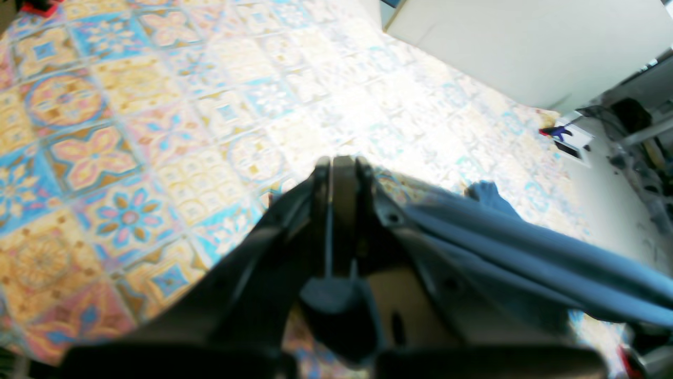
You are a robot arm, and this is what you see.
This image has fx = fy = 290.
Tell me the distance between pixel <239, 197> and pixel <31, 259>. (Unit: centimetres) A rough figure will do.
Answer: Roughly 22 centimetres.
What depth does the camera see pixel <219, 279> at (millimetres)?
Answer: Roughly 64 millimetres.
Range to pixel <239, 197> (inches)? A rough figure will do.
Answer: Roughly 16 inches.
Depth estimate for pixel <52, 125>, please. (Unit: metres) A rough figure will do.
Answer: Roughly 0.34 metres.
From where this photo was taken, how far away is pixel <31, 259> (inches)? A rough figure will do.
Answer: Roughly 11 inches.
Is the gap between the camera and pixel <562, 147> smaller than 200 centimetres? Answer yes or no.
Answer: Yes.
